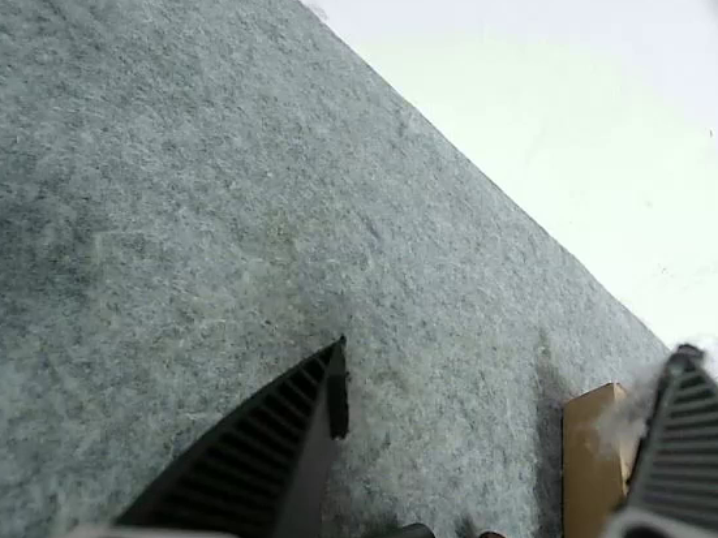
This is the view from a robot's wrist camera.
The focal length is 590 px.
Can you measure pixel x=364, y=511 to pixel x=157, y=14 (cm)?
25.0 cm
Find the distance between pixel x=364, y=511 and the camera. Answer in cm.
23.3 cm
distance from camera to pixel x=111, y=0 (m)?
0.277 m
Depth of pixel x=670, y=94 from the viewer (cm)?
43.4 cm
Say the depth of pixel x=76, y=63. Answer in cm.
24.4 cm
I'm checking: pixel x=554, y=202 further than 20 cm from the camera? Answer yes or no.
yes
